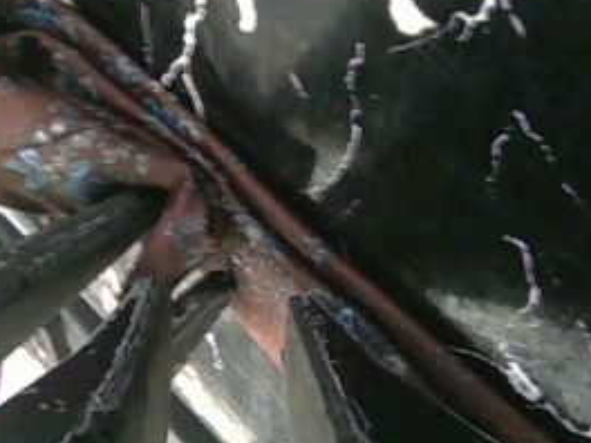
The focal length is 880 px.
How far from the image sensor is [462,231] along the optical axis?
0.395 feet

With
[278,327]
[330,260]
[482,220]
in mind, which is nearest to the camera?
[482,220]

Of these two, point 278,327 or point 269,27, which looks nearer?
point 269,27

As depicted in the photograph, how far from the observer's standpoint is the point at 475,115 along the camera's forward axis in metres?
0.105

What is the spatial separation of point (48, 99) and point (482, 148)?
89 millimetres

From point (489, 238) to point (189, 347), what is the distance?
0.230 feet

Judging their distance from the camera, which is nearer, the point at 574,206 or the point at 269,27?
the point at 574,206

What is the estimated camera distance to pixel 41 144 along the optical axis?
0.163m

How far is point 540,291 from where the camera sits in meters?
0.115

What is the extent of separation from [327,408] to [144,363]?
32 millimetres

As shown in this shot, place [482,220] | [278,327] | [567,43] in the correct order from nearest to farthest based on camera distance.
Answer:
1. [567,43]
2. [482,220]
3. [278,327]

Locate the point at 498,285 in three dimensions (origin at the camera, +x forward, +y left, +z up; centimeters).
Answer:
(12.1, -2.7, -0.9)

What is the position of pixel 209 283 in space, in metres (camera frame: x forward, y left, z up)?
(0.169, 0.017, -0.012)

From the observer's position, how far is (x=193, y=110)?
16.2 centimetres

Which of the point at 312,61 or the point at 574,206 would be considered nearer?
the point at 574,206

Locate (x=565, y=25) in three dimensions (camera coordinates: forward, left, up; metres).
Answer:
(0.088, -0.027, 0.019)

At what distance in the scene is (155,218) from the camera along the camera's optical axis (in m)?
0.170

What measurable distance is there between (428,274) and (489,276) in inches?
0.50

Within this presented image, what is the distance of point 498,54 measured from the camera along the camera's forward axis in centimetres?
9.7

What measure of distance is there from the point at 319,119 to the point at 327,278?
33mm

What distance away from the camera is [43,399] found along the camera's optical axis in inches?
3.70

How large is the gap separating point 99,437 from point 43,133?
0.300 feet

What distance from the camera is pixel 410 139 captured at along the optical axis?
0.118m
